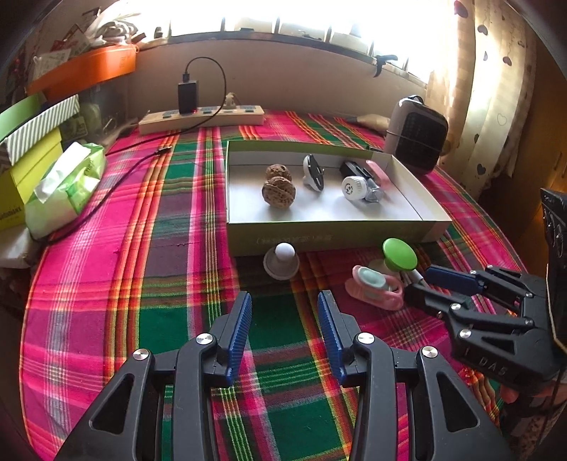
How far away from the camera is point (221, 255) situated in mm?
166

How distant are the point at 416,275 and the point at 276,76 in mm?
549

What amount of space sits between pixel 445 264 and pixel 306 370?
195mm

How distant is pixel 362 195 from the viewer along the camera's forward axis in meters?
0.228

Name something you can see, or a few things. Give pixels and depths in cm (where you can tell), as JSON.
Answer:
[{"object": "pink case", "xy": [376, 287], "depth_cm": 13.9}, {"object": "small heater", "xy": [416, 134], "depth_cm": 29.0}, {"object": "round black-and-white gadget", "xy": [313, 173], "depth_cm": 22.4}, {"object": "green-topped mushroom toy", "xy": [398, 253], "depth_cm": 15.1}, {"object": "tissue pack", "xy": [66, 188]}, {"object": "white ball", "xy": [285, 250], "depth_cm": 13.8}]

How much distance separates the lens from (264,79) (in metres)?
0.446

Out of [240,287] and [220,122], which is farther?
[220,122]

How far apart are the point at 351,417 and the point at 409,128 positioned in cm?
39.0

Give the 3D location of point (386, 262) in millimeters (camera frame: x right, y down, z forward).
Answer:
(77, 16, 151)

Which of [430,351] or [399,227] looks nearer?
[430,351]

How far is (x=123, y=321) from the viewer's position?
0.114 metres

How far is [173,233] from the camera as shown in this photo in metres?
0.173

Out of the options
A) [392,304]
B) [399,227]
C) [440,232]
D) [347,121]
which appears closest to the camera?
[392,304]

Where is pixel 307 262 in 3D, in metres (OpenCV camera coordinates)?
(0.019, 0.017, 0.171)

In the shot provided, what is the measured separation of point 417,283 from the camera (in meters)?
0.154

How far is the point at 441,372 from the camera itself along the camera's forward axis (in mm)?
51

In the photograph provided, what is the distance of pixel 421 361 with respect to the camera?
0.059 metres

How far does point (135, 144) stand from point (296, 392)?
409 mm
